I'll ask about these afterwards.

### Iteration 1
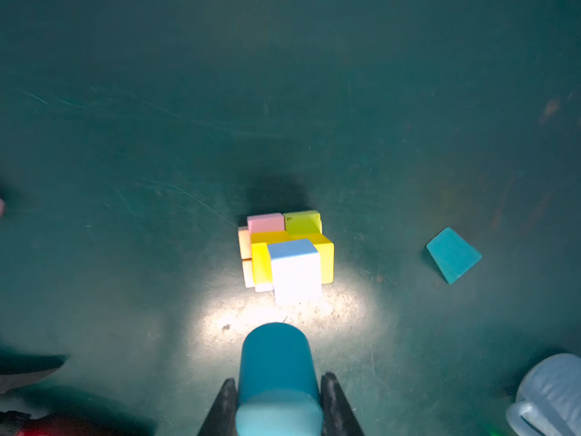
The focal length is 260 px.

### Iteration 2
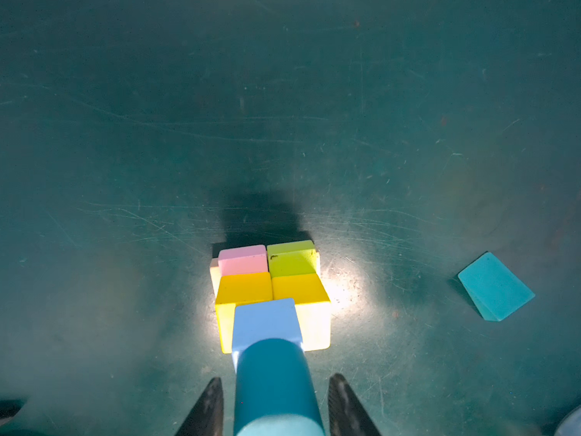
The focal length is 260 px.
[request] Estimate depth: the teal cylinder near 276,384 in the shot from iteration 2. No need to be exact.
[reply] That's 84 mm.
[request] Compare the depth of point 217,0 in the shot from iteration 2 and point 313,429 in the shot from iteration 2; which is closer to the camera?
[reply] Point 313,429 in the shot from iteration 2 is the nearer one.
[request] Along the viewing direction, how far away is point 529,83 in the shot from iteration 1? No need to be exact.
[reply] Estimated at 268 mm.
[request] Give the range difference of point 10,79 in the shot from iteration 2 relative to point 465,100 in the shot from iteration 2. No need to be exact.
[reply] I'd say -40 mm.
